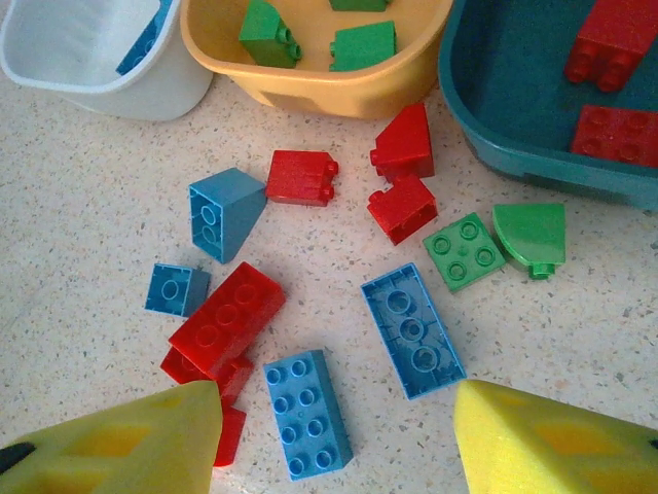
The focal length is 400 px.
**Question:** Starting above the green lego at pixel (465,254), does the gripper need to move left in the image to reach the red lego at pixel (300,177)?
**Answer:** yes

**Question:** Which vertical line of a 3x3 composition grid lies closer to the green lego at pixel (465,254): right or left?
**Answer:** right

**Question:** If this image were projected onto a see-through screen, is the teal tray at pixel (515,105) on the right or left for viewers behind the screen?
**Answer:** left

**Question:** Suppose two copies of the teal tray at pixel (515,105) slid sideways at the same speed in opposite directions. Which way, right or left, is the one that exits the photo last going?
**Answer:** left

